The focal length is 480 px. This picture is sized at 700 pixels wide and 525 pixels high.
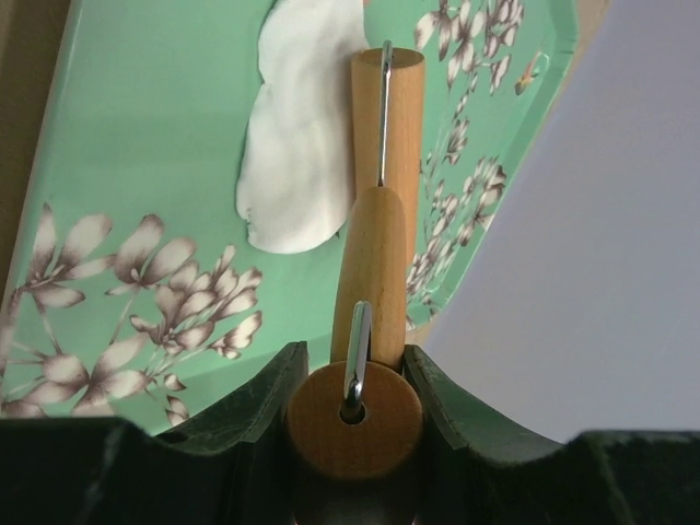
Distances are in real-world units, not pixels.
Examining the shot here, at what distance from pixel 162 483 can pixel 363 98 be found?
18.7 centimetres

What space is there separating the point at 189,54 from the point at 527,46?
32.3 cm

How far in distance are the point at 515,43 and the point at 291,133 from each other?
0.807ft

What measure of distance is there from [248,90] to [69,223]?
7.5cm

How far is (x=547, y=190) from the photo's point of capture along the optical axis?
58.8cm

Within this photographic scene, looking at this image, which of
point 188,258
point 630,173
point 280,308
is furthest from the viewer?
point 630,173

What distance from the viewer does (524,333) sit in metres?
0.578

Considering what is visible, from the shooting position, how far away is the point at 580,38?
52.0cm

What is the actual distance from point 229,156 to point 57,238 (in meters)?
0.065

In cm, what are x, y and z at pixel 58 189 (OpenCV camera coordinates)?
(-8.2, -2.0, 13.5)

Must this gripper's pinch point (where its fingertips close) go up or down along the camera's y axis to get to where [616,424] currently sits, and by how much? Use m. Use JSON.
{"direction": "down", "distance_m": 0.154}

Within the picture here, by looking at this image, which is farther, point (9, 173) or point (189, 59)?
point (189, 59)

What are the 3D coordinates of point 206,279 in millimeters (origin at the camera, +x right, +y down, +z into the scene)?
(-61, 7, 205)

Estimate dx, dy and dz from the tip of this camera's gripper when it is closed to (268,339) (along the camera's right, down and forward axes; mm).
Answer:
(-48, 16, 124)

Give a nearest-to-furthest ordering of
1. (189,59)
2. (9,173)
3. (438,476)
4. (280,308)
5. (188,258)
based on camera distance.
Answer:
(438,476), (9,173), (189,59), (188,258), (280,308)

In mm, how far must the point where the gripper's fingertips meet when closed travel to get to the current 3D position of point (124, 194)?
89

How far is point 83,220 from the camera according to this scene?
0.146 metres

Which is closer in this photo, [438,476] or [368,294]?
[438,476]

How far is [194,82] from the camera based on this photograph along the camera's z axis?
153 millimetres

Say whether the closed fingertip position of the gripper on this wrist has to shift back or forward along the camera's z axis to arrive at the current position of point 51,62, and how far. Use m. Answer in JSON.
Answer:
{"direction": "back", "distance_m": 0.027}

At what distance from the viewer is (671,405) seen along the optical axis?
0.500 m

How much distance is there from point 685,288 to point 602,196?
13.7 centimetres

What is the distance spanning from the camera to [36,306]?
5.80 inches

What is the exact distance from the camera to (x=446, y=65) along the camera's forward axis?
0.931ft

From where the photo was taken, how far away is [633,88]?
0.560 meters

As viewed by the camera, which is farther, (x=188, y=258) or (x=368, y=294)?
(x=188, y=258)

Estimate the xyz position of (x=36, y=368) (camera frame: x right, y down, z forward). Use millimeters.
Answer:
(-104, 35, 158)
